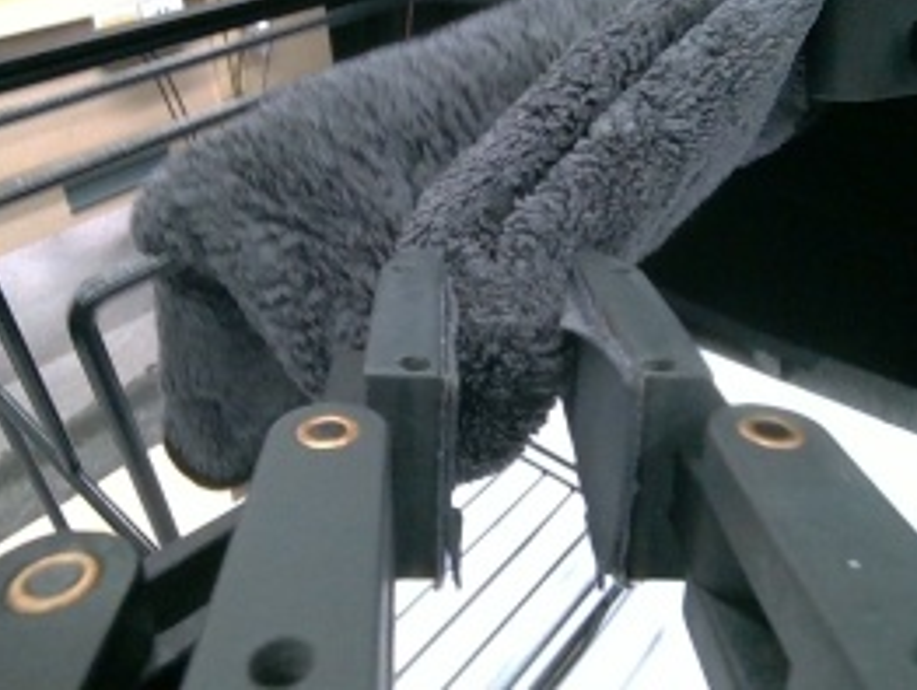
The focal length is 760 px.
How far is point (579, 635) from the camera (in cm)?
34.4
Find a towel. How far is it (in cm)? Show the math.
Location: (670, 99)
Opposite edges: (523, 95), (677, 227)
Size in the image = sqrt((677 - 523)^2 + (227 - 95)^2) = 203 px
Actual size: about 3.6 cm
Depth = focal length * actual size / size in the image = 760 * 3.6 / 203 = 13.5 cm
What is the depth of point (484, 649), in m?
0.342
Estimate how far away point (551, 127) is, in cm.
12.3
